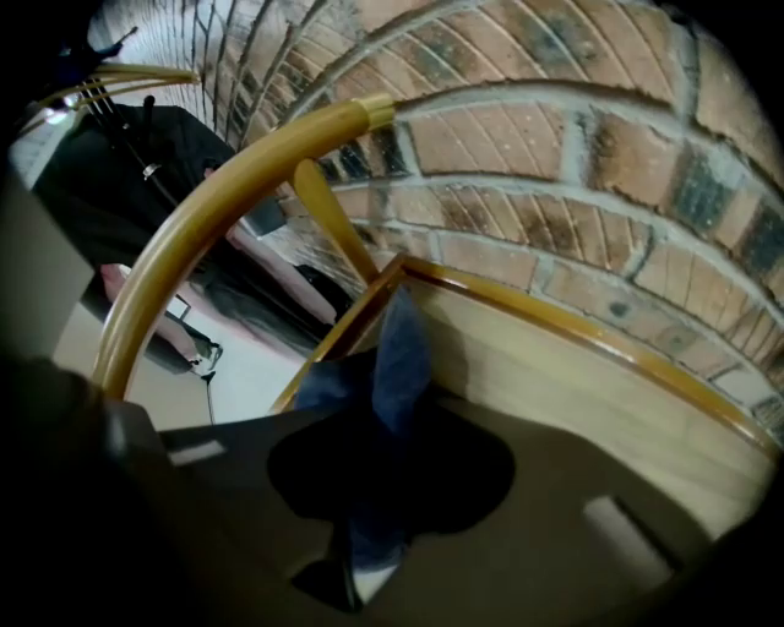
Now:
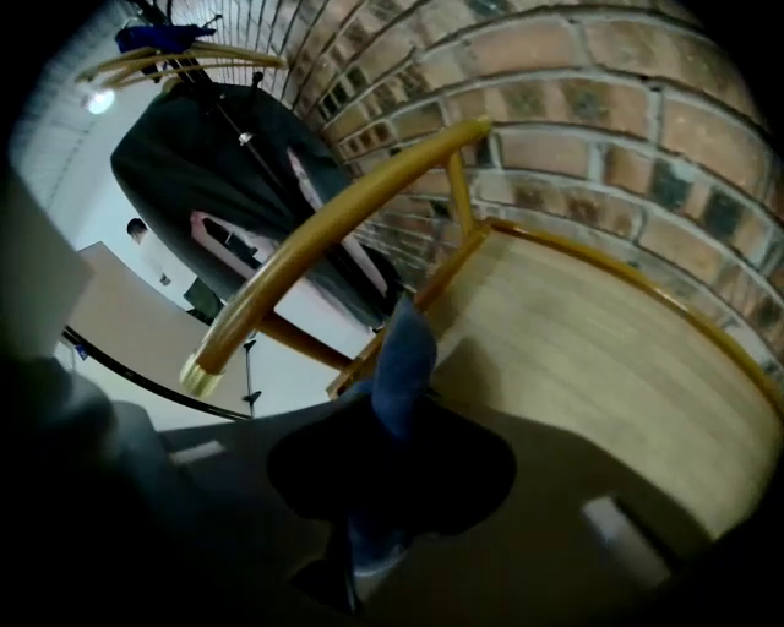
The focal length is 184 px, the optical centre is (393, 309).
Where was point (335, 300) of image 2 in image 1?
[271, 339]
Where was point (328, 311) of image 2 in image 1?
[266, 351]
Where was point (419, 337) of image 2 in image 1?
on the gripper
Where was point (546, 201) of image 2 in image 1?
[491, 220]
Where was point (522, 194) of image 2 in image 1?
[453, 211]
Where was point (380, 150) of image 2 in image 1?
hidden
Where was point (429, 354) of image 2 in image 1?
on the gripper
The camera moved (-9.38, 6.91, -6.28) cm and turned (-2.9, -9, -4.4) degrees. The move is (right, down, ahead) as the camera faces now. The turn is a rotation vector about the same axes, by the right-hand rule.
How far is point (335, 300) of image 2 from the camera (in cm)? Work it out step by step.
Same point in image 1: (271, 339)
Lens distortion: too large to triangulate
Depth by eye: about 62.1 cm
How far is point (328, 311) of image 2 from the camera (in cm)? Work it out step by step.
Same point in image 1: (266, 351)
Lens distortion: too large to triangulate
Depth by eye: about 63.9 cm
